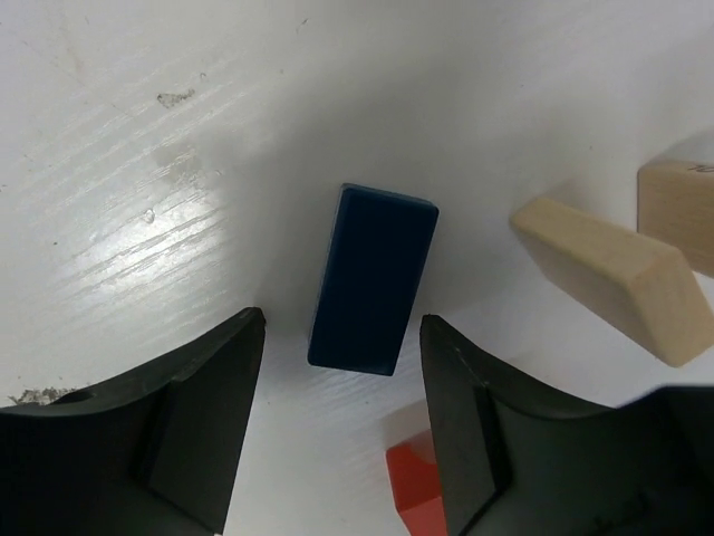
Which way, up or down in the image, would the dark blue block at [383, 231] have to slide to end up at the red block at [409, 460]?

Down.

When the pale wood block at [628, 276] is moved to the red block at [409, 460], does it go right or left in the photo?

Left.

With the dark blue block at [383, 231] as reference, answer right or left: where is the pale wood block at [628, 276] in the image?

Right.

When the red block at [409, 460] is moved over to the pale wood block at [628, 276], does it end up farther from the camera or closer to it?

Closer.

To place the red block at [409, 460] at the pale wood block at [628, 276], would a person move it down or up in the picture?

Up.

